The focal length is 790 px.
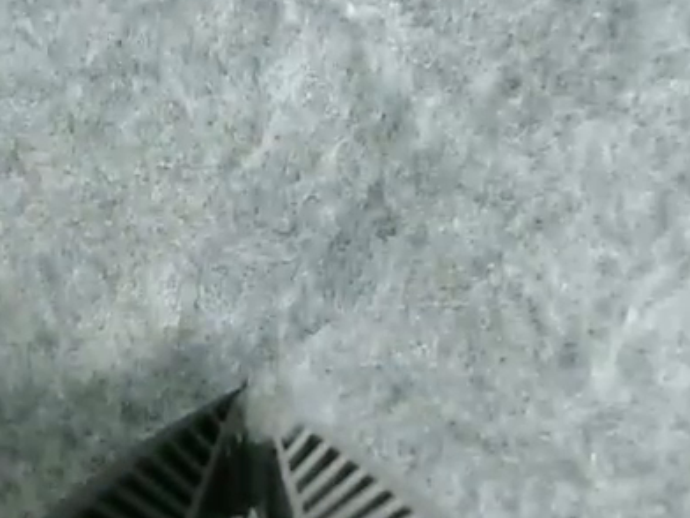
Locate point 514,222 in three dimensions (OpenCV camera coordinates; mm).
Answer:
(29, -6, 137)

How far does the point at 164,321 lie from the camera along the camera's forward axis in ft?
0.454

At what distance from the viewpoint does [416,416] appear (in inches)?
5.27

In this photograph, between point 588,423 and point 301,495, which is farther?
point 588,423

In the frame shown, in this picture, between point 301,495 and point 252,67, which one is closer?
point 301,495

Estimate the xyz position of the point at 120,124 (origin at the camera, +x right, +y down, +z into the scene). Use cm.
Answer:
(-4.1, -2.5, 14.4)

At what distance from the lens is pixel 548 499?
0.430ft

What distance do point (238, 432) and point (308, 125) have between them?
0.055 meters

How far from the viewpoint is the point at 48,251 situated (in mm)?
141

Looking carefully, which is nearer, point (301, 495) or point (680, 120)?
point (301, 495)

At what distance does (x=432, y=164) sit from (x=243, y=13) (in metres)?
0.044

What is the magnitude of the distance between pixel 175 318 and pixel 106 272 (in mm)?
15

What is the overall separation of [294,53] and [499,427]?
7.4 centimetres

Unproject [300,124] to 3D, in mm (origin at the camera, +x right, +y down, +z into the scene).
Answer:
(-8, -24, 142)

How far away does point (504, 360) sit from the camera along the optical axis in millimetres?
134

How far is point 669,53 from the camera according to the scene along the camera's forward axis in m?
0.139

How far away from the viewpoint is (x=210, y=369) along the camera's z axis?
0.137m

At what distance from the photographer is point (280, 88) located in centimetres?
14.3

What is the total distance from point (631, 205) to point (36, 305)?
105mm

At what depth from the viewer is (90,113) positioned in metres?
0.145

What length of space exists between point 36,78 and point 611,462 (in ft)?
0.400
